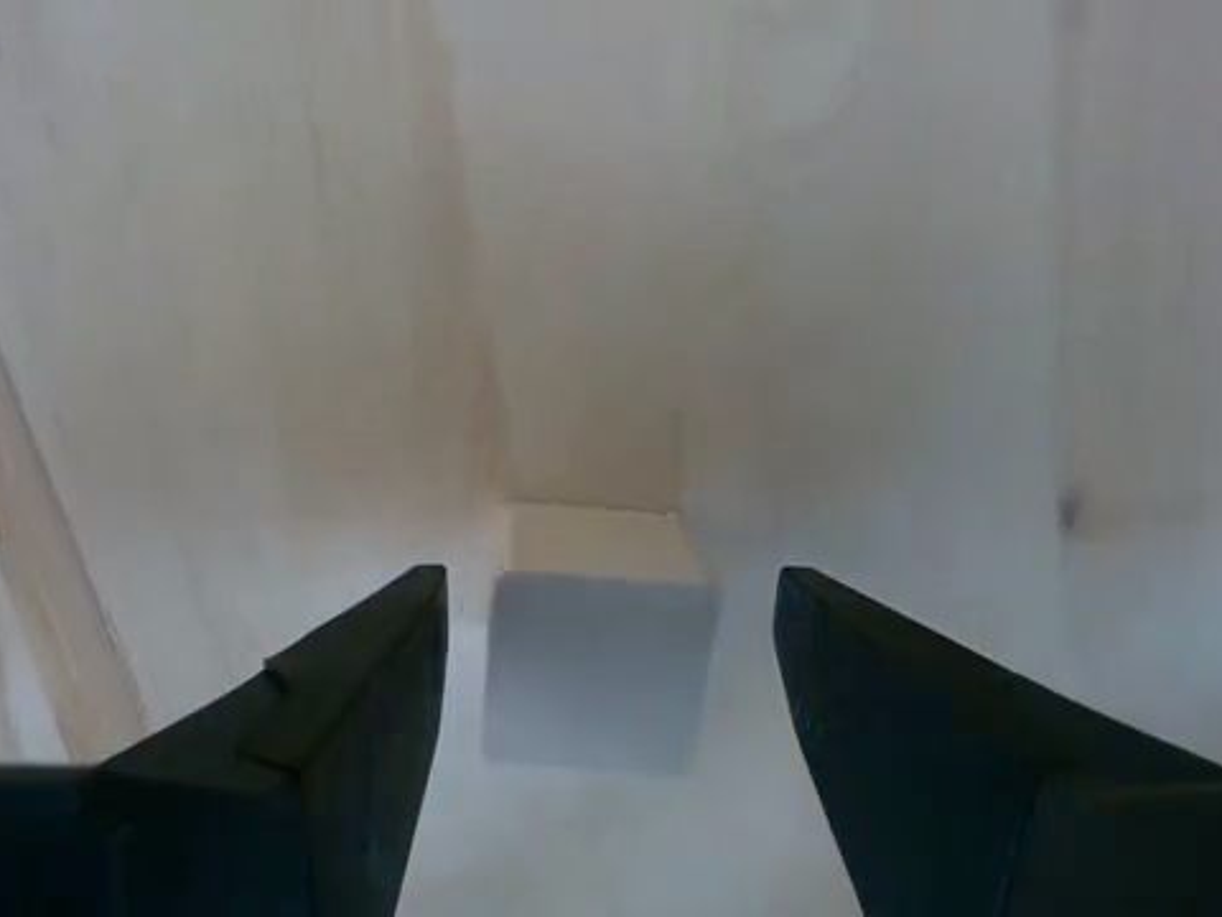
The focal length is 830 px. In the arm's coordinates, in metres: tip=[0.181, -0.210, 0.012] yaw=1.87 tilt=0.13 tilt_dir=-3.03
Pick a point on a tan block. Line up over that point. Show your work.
Tan block: at (596, 666)
Spot straight below the gripper: (625, 603)
Error right in the picture ≈ -0.004 m
Error up in the picture ≈ -0.008 m
Picture right, in the arm's axes = (cos(yaw), sin(yaw)) = (cos(1.87), sin(1.87)) = (-0.295, 0.956)
Picture up, in the arm's axes = (-sin(yaw), cos(yaw)) = (-0.956, -0.295)
Move = error right × picture right + error up × picture up = -0.004 × (-0.295, 0.956) + (-0.008) × (-0.956, -0.295) = (0.009, -0.001) m
Goal = tip + move = (0.181, -0.210) + (0.009, -0.001) = (0.190, -0.211) m
Length of the move = √(0.009² + (-0.001)²) = 0.009 m
Lined up to begin with (within 0.02 m)? 0.009 < 0.02, so yes
